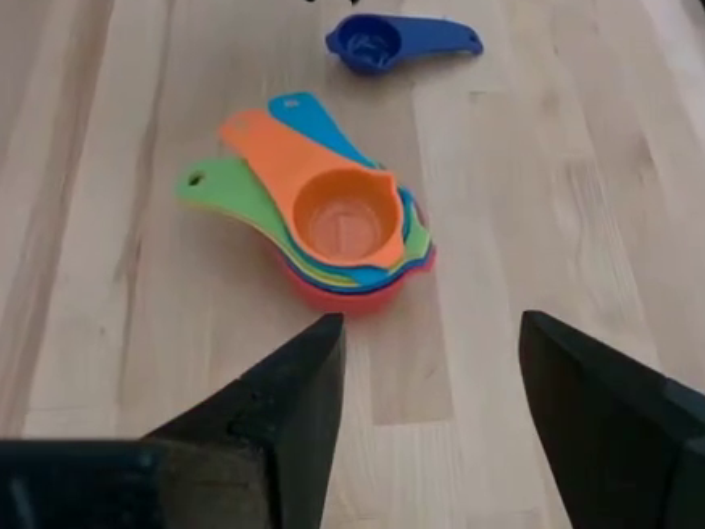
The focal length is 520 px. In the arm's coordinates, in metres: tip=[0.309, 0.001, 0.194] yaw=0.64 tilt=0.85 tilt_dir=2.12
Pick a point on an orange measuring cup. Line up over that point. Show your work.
Orange measuring cup: pixel (336, 197)
Going straight down, the gripper lands at: (362, 443)
Gap right in the image ≈ -0.021 m
Gap up in the image ≈ 0.121 m
Image right, in the arm's axes = (cos(yaw), sin(yaw)) = (cos(0.64), sin(0.64)) = (0.802, 0.597)
Image up, in the arm's axes = (-sin(yaw), cos(yaw)) = (-0.597, 0.802)
Move = gap right × image right + gap up × image up = -0.021 × (0.802, 0.597) + 0.121 × (-0.597, 0.802) = (-0.089, 0.085) m
Target = tip + move = (0.309, 0.001) + (-0.089, 0.085) = (0.220, 0.086) m
Distance to move = √((-0.089)² + 0.085²) = 0.123 m
Already lined up (within 0.02 m)? 0.123 ≥ 0.02, so no
